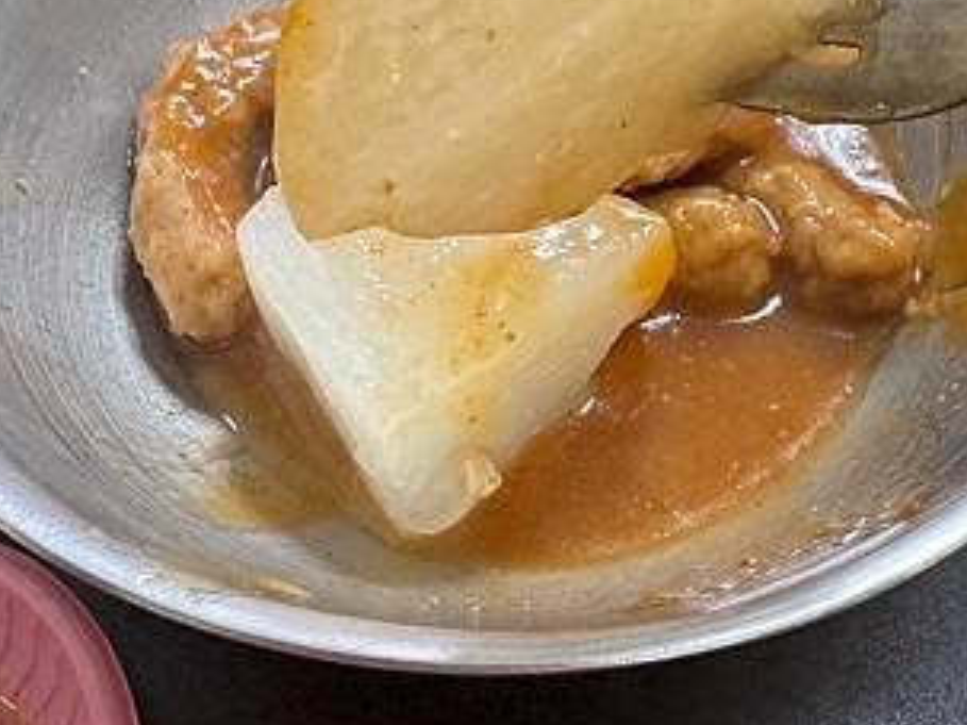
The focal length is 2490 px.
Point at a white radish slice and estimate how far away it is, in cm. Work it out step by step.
Position in the image: (451, 340)
Edge pixels: (295, 365), (659, 295)
Span in the image = √((659 − 295)² + (365 − 295)²) = 371 px
Actual span ≈ 4.0 cm
Depth = focal length × actual span ÷ span in the image = 2490 × 4.0 ÷ 371 = 26.8 cm
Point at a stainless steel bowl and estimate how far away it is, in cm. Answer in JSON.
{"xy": [94, 365], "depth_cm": 29.1}
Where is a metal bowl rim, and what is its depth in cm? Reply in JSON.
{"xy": [416, 637], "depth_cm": 23.6}
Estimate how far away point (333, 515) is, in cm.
27.7
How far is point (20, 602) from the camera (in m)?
0.258
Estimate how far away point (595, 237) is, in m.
0.274
